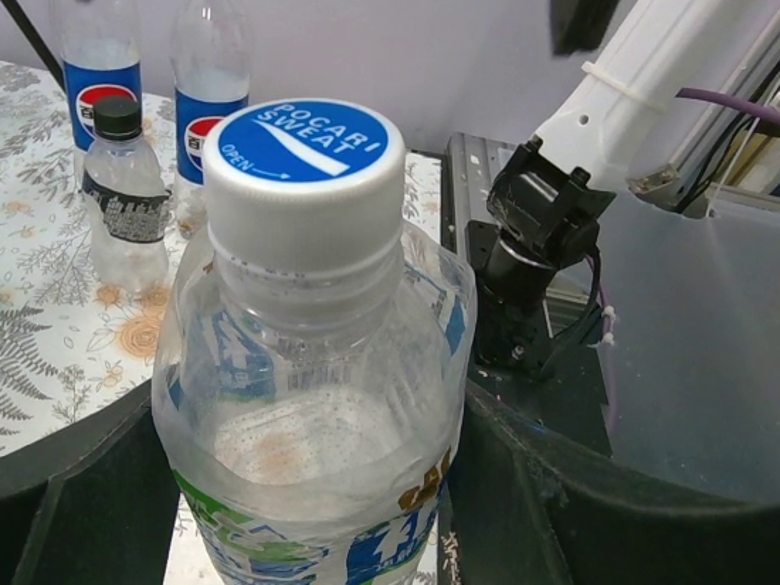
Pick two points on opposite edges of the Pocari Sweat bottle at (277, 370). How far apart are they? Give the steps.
Physical span ≈ 6.0 cm
Edges: (157, 354), (463, 396)
Span in the image = sqrt((463 - 157)^2 + (396 - 354)^2) = 309 px
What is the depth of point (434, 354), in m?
0.102
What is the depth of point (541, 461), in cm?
8.5
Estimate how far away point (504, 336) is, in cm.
48.6
